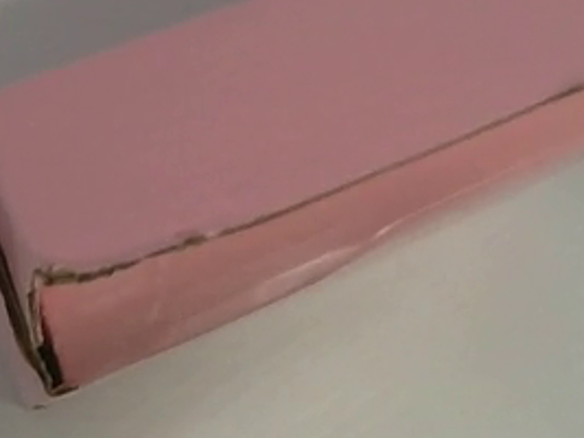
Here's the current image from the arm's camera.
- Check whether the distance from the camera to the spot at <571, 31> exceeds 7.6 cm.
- Yes.
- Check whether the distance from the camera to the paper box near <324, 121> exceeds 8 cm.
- Yes.
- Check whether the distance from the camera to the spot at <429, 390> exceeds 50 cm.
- No.
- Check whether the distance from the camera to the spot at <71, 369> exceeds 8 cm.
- Yes.
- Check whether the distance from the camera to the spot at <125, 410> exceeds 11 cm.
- Yes.
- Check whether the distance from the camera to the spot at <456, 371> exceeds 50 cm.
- No.
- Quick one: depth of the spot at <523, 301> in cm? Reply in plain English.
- The depth is 25.0 cm.
